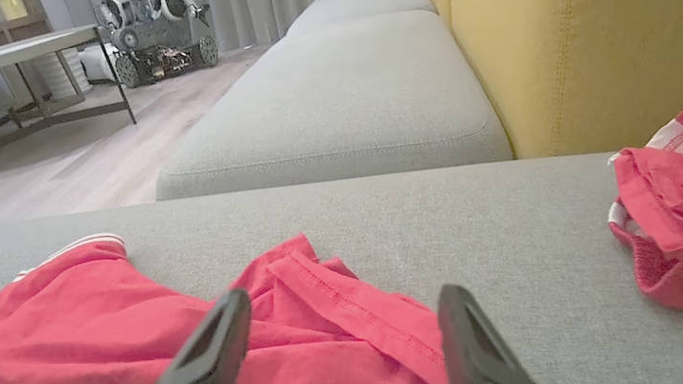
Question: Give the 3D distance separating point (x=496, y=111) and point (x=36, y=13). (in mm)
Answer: 3228 millimetres

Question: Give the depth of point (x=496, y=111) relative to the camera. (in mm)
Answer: 818 millimetres

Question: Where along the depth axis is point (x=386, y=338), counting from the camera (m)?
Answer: 0.229 metres

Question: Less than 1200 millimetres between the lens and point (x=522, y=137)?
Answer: yes

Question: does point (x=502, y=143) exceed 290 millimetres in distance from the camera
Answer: yes

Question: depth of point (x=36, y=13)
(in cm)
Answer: 302.1 centimetres

